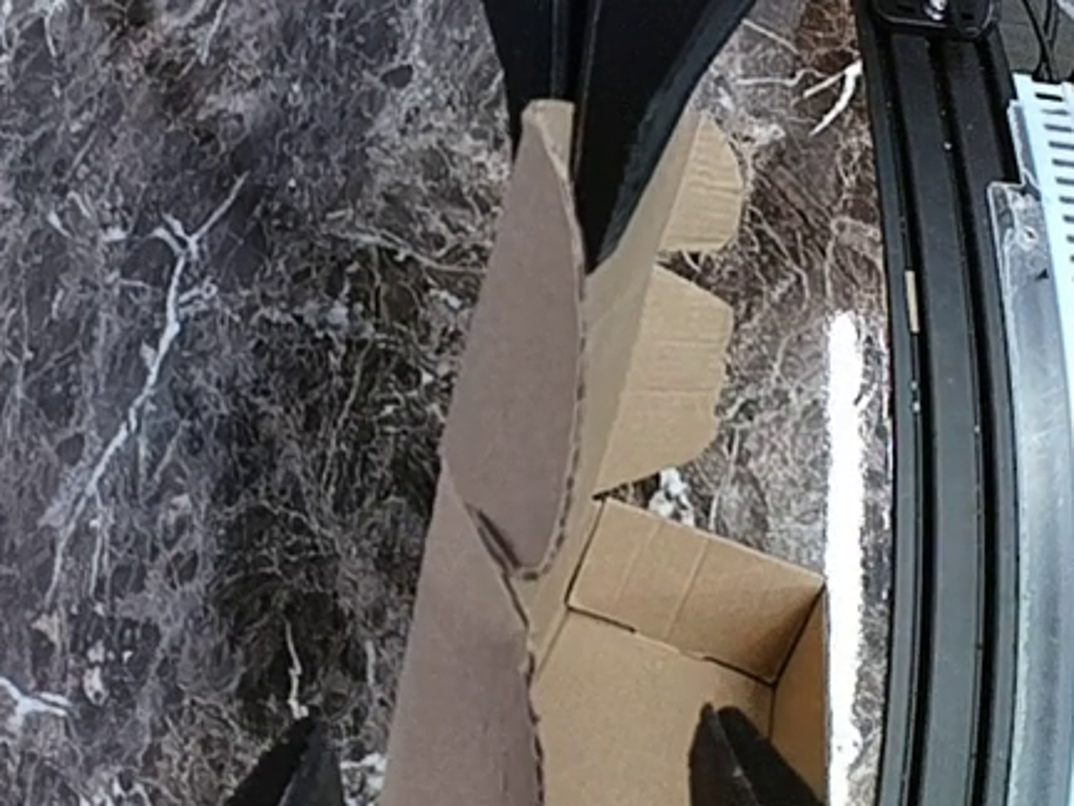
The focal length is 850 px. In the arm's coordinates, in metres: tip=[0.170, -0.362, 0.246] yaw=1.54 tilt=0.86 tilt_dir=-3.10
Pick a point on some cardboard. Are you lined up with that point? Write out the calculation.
Cardboard: pixel (582, 623)
Spot straight below the gripper: (519, 754)
Error right in the picture ≈ 0.006 m
Error up in the picture ≈ 0.030 m
Picture right, in the arm's axes = (cos(yaw), sin(yaw)) = (cos(1.54), sin(1.54)) = (0.031, 1.000)
Picture up, in the arm's axes = (-sin(yaw), cos(yaw)) = (-1.000, 0.031)
Move = error right × picture right + error up × picture up = 0.006 × (0.031, 1.000) + 0.030 × (-1.000, 0.031) = (-0.030, 0.007) m
Goal = tip + move = (0.170, -0.362) + (-0.030, 0.007) = (0.140, -0.355) m
Length of the move = √((-0.030)² + 0.007²) = 0.031 m
Lined up (within 0.02 m)? 0.031 ≥ 0.02, so no
